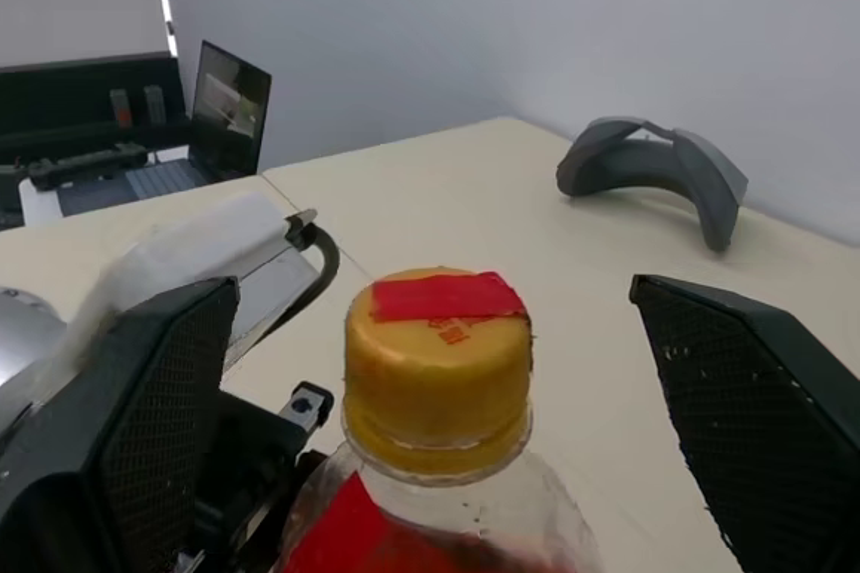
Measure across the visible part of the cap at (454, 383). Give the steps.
Physical size: about 2.6 cm
Edge pixels: (346, 379), (528, 386)
Apparent size = sqrt((528 - 346)^2 + (386 - 379)^2) = 182 px
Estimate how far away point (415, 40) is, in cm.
96.5
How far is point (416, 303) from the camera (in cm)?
8.5
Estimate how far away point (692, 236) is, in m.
0.545
